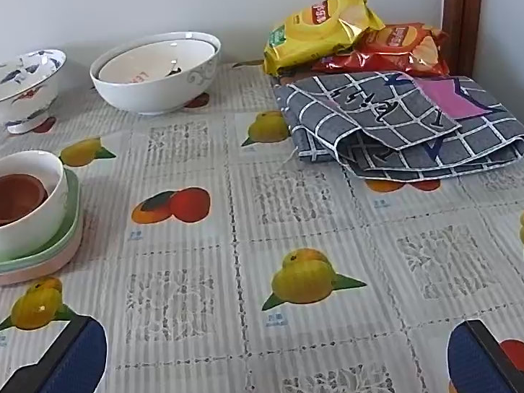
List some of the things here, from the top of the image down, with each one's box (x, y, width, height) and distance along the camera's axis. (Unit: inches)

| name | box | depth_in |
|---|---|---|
| red chip bag | [313, 22, 137, 55] | 22.9 |
| white bowl | [90, 32, 131, 83] | 26.7 |

